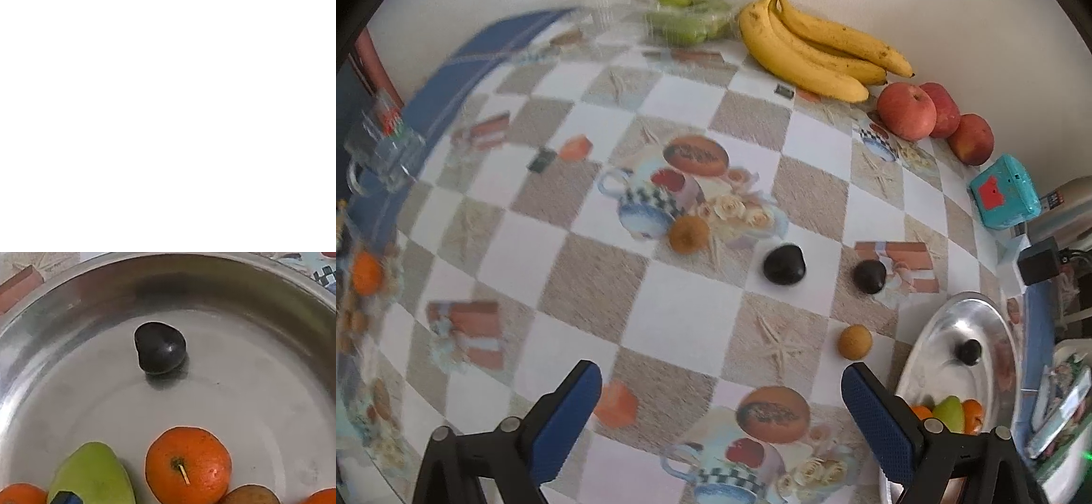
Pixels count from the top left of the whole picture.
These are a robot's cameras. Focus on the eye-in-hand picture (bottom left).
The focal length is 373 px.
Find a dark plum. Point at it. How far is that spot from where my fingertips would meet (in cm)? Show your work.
Where the fingertips would meet: pixel (215, 498), depth ≈ 12.9 cm
Dark plum: pixel (159, 348), depth ≈ 18.0 cm
Forward = object depth - fingertip depth = 18.0 - 12.9 = 5.1 cm
Right of the fingertips ≈ -2.7 cm
Down from the fingertips ≈ -6.0 cm
Total distance = √(forward² + right² + down²) = √(5.1² + (-2.7)² + (-6.0)²) = 8.3 cm
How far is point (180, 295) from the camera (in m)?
0.20
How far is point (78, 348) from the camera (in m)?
0.20
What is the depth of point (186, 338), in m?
0.20
